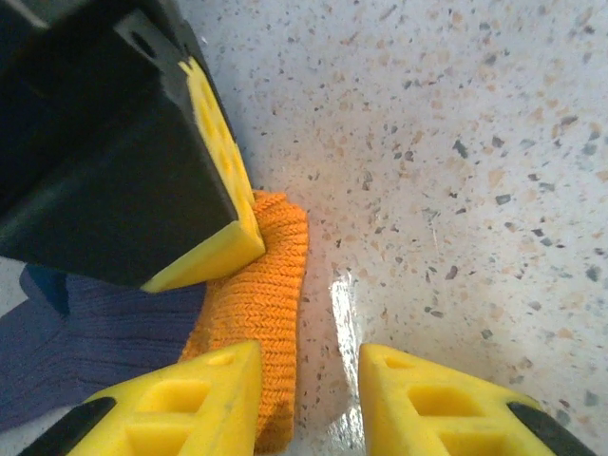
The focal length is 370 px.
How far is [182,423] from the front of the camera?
5.8 centimetres

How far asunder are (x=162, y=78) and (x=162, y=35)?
2.1cm

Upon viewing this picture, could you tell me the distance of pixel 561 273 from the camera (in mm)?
85

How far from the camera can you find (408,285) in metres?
0.10

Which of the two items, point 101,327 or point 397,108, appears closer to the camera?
point 397,108

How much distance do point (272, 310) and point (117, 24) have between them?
80 millimetres

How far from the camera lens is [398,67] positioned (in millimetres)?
116

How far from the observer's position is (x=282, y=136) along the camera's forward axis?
140mm

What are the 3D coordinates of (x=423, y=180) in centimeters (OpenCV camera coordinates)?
(3.4, -1.3, 10.7)

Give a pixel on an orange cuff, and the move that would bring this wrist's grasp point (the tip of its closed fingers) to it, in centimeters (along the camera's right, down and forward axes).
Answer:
(261,295), offset (-1.4, -1.4, 1.9)

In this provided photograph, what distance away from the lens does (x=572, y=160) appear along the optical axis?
8.6 centimetres

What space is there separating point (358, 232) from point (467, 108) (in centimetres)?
4.7

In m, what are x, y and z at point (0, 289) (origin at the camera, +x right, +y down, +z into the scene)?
(-0.241, 0.049, 0.291)

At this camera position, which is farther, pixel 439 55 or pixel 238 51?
pixel 238 51

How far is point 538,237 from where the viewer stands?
0.290 ft

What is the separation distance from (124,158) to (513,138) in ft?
0.30

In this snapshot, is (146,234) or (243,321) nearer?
(146,234)

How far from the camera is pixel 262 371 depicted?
0.10 meters
